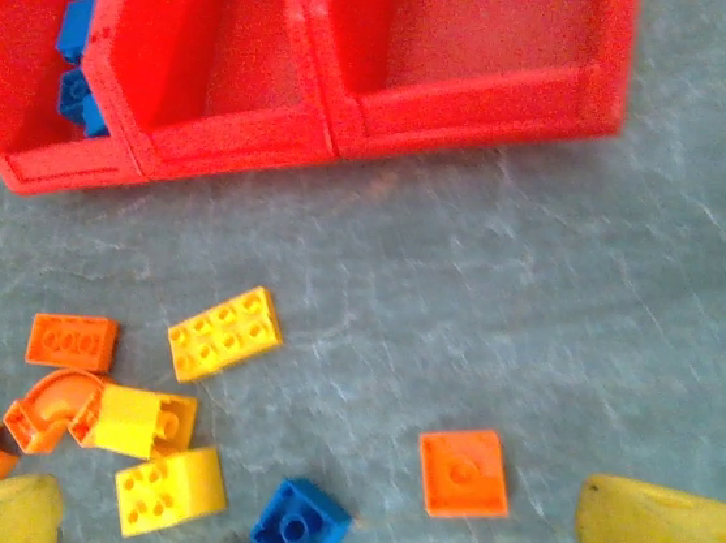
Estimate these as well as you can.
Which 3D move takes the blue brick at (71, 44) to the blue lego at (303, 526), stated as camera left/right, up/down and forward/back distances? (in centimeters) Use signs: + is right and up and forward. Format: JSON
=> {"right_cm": 16.3, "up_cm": -28.0, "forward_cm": -12.0}
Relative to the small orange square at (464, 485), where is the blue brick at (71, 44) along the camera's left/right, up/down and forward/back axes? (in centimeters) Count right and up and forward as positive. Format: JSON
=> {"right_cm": -23.0, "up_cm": 25.4, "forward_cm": 14.0}
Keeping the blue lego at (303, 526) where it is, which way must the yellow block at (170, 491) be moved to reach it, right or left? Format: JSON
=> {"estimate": "right"}
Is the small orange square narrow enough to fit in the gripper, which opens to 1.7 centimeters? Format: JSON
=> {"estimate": false}
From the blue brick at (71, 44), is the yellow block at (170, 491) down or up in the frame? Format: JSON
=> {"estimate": "down"}
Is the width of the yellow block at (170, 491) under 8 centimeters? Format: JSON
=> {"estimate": true}
